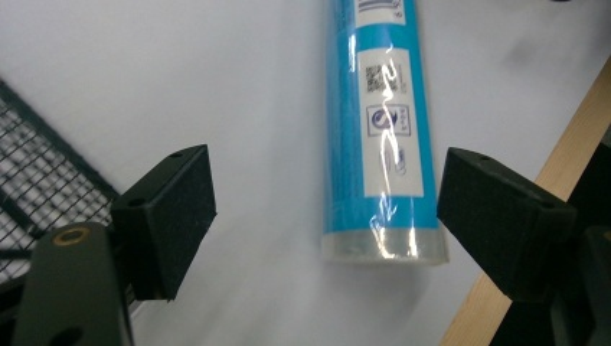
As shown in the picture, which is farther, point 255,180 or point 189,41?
point 189,41

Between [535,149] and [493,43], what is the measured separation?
3.35 inches

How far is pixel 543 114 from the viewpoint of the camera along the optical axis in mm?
217

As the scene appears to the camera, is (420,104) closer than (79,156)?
Yes

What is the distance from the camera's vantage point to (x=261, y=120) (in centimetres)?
20.2

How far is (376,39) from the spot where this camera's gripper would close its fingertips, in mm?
85

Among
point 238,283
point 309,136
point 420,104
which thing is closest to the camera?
point 420,104

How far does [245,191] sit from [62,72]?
0.148 meters

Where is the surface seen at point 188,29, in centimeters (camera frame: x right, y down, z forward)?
(-8.3, -10.2, 22.0)

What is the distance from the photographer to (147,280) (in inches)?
2.91

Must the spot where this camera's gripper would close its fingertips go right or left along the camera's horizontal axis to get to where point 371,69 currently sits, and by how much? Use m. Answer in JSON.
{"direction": "right", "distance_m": 0.027}

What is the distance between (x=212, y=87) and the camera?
208mm

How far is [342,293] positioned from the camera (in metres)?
0.177

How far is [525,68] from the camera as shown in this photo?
0.228 m

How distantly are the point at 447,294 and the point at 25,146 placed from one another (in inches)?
10.50

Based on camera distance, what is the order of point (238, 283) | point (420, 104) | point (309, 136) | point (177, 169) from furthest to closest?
point (309, 136) > point (238, 283) > point (420, 104) > point (177, 169)

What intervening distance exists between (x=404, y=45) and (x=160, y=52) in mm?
161

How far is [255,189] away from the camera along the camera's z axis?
19.0cm

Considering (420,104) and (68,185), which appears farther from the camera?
(68,185)

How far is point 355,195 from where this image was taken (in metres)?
0.142

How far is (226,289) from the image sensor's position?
17.5cm

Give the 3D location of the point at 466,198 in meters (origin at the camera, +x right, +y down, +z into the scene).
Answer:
(0.048, 0.007, 0.093)

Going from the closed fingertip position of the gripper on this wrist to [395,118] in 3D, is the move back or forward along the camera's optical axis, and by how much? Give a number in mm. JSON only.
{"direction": "forward", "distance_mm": 37}

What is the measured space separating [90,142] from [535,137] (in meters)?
0.290

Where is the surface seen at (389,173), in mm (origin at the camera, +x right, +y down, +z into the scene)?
(37, 0, 138)

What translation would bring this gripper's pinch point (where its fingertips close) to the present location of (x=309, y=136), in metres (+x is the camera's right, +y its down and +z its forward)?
(-0.003, -0.019, 0.092)

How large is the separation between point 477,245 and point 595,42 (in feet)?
0.852
